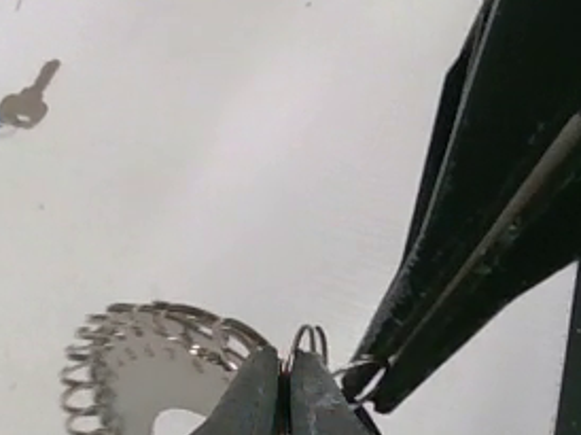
Prompt: Pick the nearer of pixel (177, 136) and pixel (516, 289).
a. pixel (177, 136)
b. pixel (516, 289)
Response: b

Prompt: Pick the nearer of pixel (1, 153) and pixel (9, 327).
a. pixel (1, 153)
b. pixel (9, 327)
Response: b

Prompt: Pick the nearer of pixel (439, 238) and pixel (473, 344).
a. pixel (473, 344)
b. pixel (439, 238)
Response: b

Prompt: Along the viewing direction, how far away is pixel (365, 85)?
a. 18.7 in
b. 10.9 in
Response: a

Prompt: How far off is pixel (177, 136) from pixel (439, 238)?
a. 20.4 in
b. 12.4 in
Response: b

Prompt: Measure how far pixel (473, 344) and pixel (1, 153) are from each other.
a. 10.0 in
b. 6.3 in
Response: a

